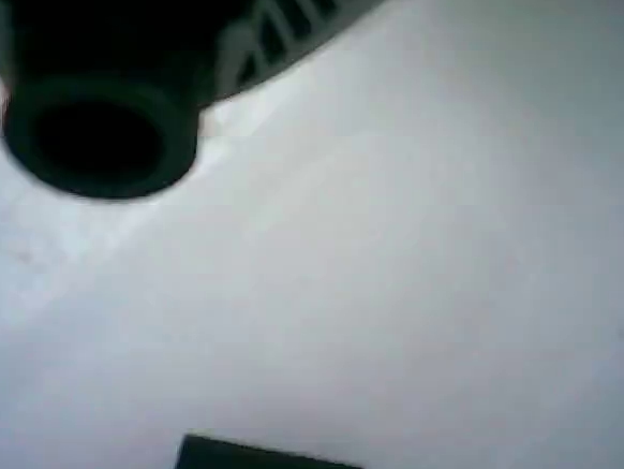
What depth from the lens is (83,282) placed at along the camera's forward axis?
235 millimetres

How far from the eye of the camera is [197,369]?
251mm

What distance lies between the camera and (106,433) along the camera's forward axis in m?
0.251

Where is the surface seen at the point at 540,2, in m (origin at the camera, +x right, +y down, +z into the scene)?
(0.110, -0.112, 0.239)

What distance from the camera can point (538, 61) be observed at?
244 mm

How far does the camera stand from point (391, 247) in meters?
0.253

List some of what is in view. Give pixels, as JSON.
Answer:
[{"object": "sleeve", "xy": [102, 137]}]

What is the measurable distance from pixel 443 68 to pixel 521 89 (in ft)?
0.137

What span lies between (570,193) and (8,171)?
10.94 inches

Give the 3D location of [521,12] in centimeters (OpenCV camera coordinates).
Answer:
(10.1, -10.7, 23.9)

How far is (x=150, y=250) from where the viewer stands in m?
0.236

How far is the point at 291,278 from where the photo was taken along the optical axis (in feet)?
0.816

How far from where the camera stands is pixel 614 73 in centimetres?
25.0

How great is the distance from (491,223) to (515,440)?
12.8cm

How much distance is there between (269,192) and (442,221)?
0.090 m
